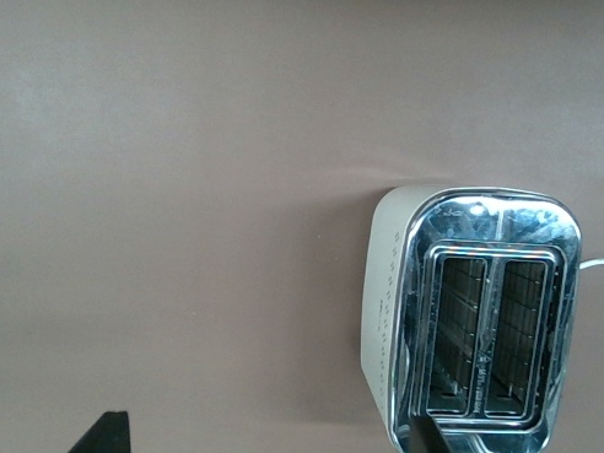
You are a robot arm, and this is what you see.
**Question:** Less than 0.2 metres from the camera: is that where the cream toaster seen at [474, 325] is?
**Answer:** No.

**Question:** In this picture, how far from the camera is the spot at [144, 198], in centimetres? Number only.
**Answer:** 54.9

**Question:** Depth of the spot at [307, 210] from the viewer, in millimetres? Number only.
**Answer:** 558

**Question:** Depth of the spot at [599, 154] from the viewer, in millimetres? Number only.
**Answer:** 566

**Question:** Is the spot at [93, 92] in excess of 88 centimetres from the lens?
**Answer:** No.

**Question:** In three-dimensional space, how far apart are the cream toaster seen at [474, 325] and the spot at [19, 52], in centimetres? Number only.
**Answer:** 55.0

